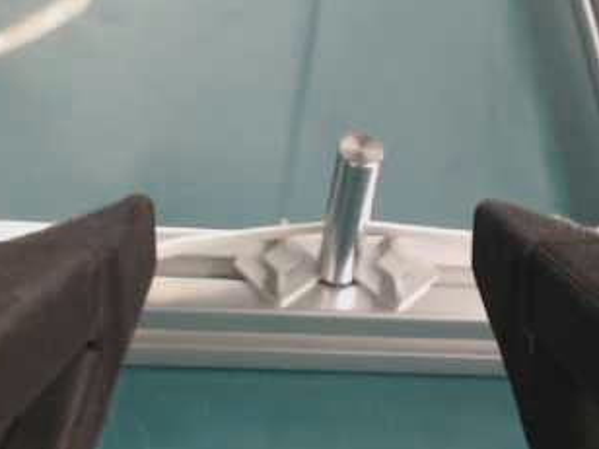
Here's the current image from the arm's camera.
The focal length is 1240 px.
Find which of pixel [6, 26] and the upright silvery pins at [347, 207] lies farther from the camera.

pixel [6, 26]

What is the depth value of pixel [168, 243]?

366 millimetres

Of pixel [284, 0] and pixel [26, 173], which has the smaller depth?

pixel [26, 173]

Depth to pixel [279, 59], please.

464 millimetres

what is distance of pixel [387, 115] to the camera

451 millimetres

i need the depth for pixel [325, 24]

479 millimetres

